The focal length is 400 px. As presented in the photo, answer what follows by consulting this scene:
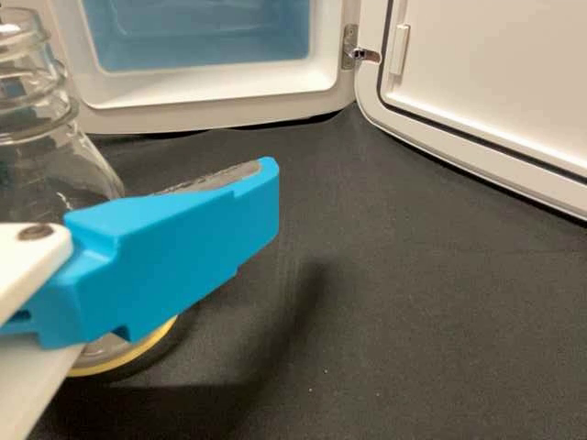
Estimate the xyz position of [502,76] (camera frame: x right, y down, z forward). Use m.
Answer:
(0.130, -0.088, 0.247)

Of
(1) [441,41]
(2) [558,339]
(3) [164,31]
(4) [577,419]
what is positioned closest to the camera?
(4) [577,419]

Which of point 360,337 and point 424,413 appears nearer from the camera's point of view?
point 424,413

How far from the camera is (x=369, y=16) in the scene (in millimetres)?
305

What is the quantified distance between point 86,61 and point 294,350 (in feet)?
1.089

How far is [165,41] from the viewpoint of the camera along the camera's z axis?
0.473 meters

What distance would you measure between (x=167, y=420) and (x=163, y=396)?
10mm

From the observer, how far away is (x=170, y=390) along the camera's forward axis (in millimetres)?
167

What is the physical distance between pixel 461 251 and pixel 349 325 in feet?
0.277

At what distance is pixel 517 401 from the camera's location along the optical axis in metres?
0.161

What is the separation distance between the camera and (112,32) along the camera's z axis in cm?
45.8

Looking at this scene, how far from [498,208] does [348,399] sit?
6.49 inches

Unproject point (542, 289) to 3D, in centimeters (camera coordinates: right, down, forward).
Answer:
(12.8, 3.5, 20.5)

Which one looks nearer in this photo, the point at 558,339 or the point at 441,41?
the point at 558,339

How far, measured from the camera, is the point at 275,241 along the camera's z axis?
0.779 feet

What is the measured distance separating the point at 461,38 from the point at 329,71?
0.416 ft

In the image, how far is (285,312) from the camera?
197mm

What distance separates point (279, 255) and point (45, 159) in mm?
128

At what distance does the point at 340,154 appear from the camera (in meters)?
0.314

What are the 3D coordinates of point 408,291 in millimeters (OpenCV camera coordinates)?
(61, 36, 205)

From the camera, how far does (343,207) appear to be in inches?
10.27

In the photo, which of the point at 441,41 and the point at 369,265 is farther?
the point at 441,41

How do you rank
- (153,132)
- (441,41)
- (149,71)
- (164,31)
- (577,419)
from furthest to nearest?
(164,31)
(149,71)
(153,132)
(441,41)
(577,419)
